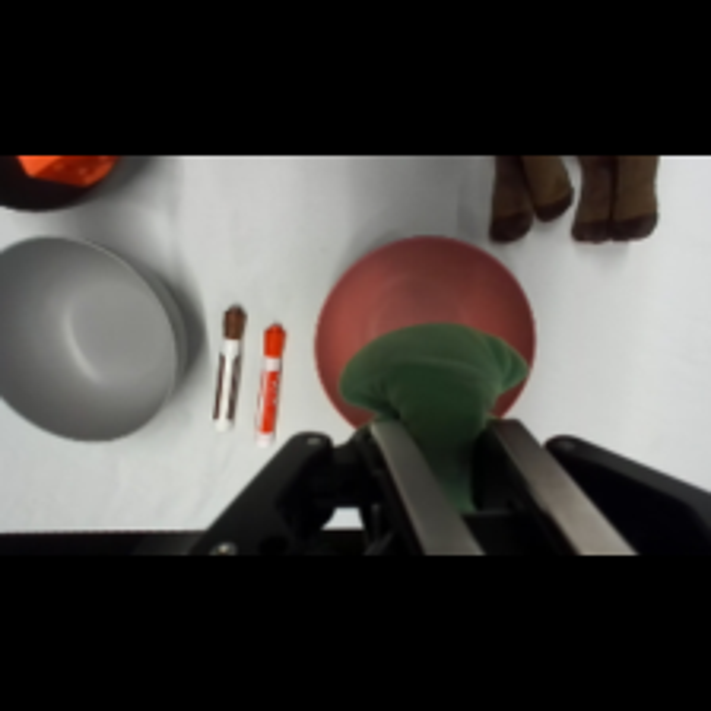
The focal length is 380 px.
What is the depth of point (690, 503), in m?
0.085
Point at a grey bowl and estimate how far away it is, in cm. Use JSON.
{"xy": [93, 347], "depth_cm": 37.7}
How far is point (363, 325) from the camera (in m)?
0.357
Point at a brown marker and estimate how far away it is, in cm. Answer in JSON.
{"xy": [226, 404], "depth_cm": 37.6}
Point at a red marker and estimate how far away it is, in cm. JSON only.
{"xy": [274, 338], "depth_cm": 35.7}
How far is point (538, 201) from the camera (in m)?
0.306
